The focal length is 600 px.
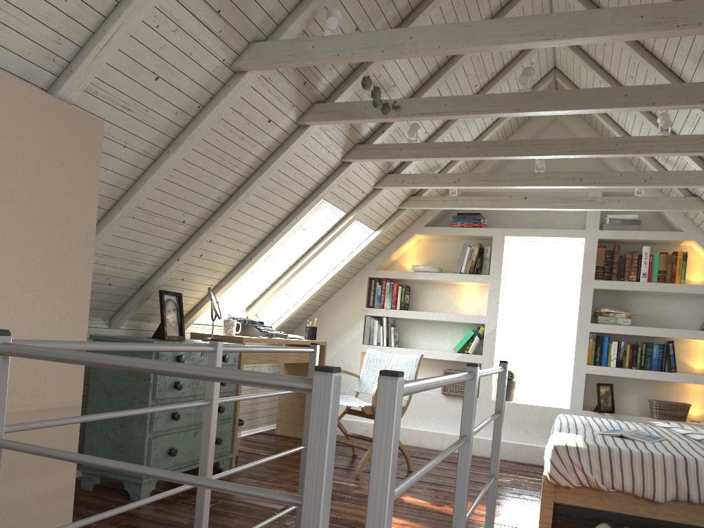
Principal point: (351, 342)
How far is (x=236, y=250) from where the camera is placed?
11.8ft

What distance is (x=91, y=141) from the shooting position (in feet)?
6.80

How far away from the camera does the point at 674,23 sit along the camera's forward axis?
182cm

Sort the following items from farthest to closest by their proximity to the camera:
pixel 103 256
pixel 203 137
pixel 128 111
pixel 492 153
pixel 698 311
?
pixel 698 311 → pixel 492 153 → pixel 103 256 → pixel 203 137 → pixel 128 111

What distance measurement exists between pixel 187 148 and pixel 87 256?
71 cm

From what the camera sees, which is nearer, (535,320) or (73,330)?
(73,330)

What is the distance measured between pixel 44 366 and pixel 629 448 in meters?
2.53

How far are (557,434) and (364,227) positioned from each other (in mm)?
2323

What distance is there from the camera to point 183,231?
3.09 metres

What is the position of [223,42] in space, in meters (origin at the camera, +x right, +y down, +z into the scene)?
(-0.48, -1.11, 2.25)

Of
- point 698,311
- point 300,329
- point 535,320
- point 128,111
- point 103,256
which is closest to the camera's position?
point 128,111

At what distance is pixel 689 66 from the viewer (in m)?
2.78

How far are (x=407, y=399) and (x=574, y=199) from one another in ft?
5.94

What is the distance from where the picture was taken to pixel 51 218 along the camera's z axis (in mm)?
1944

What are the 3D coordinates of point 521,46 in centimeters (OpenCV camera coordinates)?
(56, -98, 200)

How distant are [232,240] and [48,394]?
66.6 inches

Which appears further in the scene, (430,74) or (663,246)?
(663,246)

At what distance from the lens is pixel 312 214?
421cm

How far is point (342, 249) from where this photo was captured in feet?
15.8

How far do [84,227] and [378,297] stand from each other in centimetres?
337

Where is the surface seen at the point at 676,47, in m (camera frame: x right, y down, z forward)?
(1.47, -1.34, 2.74)

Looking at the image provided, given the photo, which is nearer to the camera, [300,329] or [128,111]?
[128,111]

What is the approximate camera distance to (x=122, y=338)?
9.51 feet
